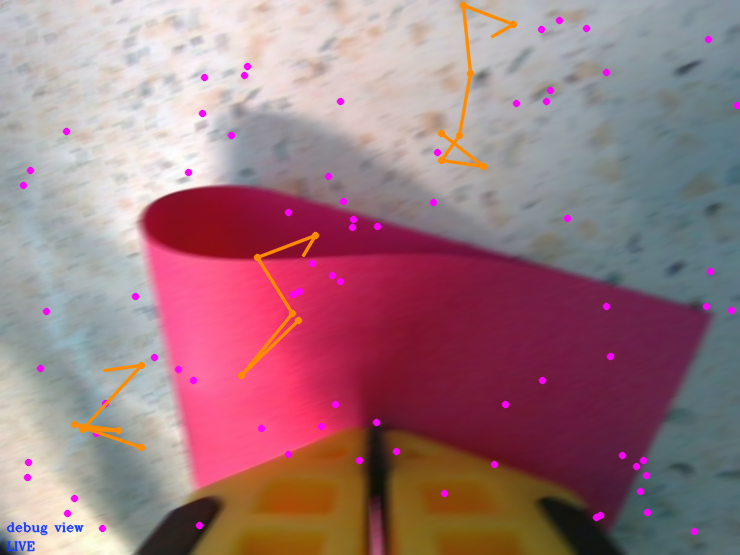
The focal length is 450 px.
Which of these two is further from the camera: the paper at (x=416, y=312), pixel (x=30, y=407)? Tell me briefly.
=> Of the two, the paper at (x=416, y=312) and pixel (x=30, y=407), the farther is pixel (x=30, y=407).
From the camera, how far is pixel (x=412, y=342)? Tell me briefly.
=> The distance between the lens and pixel (x=412, y=342) is 0.078 m.
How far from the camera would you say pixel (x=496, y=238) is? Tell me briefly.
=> The estimated depth of pixel (x=496, y=238) from the camera is 0.067 m.
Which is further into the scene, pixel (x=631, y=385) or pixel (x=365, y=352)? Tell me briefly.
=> Measured from the camera, the farther of pixel (x=631, y=385) and pixel (x=365, y=352) is pixel (x=365, y=352).
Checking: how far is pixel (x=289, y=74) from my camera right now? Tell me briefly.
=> Along the camera's viewing axis, pixel (x=289, y=74) is 0.077 m out.
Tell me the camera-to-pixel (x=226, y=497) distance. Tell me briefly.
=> From the viewpoint of this photo, pixel (x=226, y=497) is 0.063 m away.
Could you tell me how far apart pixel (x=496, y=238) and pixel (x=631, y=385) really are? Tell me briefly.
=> From pixel (x=496, y=238) to pixel (x=631, y=385) it is 0.028 m.
